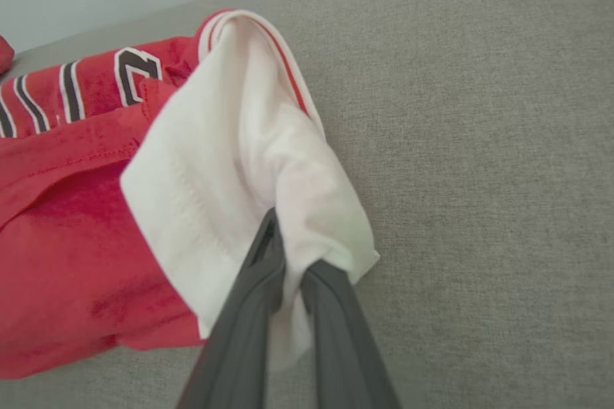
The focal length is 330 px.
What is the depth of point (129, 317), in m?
0.140
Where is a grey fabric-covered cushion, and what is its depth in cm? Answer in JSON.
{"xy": [508, 51], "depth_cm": 18.2}
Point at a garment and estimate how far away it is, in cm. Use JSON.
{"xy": [54, 291], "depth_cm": 13.3}
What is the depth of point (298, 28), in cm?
24.8
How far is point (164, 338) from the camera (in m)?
0.147
